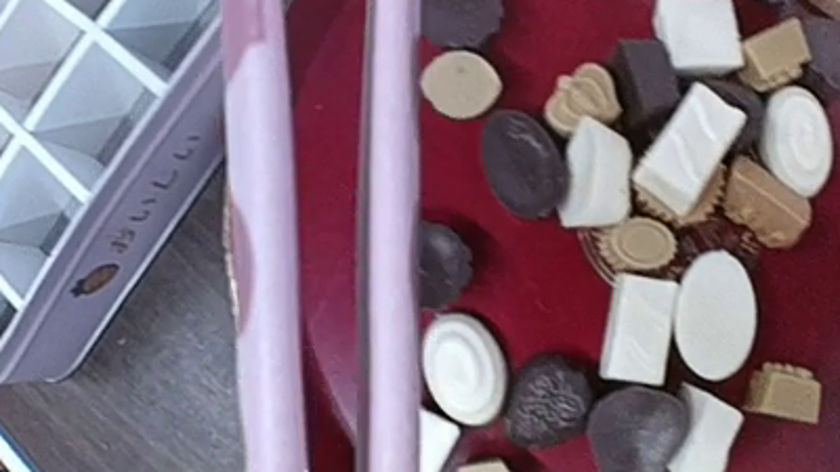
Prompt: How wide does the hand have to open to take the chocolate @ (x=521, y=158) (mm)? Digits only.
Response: 25

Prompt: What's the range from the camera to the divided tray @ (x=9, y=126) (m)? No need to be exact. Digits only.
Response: 0.24

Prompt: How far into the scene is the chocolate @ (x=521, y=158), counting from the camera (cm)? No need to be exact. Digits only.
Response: 22

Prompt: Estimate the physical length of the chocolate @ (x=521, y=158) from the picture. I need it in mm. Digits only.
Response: 38

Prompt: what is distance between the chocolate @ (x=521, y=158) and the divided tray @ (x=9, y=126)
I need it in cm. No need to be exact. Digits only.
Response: 18

